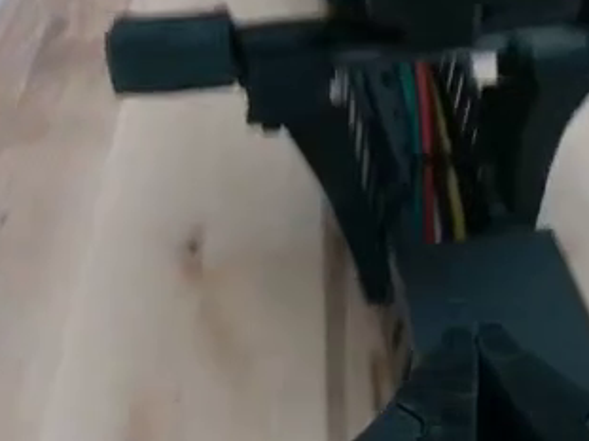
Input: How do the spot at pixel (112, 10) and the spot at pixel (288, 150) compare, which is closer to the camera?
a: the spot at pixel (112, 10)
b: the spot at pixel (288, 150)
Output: b
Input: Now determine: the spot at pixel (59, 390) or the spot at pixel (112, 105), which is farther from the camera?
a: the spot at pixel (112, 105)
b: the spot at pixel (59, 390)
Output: a
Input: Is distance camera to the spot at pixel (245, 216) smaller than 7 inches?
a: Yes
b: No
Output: b
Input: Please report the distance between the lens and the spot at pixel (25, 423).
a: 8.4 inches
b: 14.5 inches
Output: a
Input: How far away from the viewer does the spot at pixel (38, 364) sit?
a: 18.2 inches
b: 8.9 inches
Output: b
